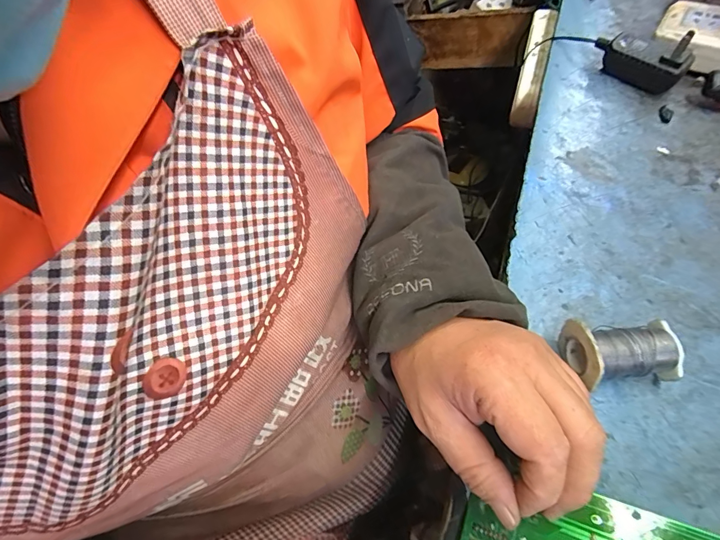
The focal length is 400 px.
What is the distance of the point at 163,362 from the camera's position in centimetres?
15.9

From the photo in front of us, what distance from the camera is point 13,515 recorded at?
158 millimetres

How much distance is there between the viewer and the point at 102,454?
14.5cm

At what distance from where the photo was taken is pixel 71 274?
0.12m

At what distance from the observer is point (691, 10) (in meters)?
0.42

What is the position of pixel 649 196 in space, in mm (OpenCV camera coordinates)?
(257, -65, 355)

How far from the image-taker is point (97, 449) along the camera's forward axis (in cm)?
14.2

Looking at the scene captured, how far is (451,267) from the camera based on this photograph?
0.877ft

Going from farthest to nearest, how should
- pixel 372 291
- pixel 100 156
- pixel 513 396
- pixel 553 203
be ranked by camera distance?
1. pixel 553 203
2. pixel 372 291
3. pixel 513 396
4. pixel 100 156

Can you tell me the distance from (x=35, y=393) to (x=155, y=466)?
0.07m

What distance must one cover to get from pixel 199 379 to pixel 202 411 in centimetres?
1.8

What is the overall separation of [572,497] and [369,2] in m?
0.32

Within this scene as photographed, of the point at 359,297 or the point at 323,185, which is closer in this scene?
the point at 323,185

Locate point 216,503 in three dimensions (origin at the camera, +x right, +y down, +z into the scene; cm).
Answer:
(-10.4, 16.9, 29.1)

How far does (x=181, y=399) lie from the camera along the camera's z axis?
6.57 inches

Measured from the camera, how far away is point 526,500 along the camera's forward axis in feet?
0.66

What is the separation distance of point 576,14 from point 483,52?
0.28m

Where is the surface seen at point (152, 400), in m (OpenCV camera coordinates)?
(-0.082, 0.052, 0.159)

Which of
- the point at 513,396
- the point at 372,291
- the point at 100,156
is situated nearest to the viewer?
the point at 100,156

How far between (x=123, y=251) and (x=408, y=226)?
0.20m

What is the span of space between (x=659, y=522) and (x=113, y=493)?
0.26 meters

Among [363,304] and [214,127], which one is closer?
[214,127]

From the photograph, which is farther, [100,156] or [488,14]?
[488,14]
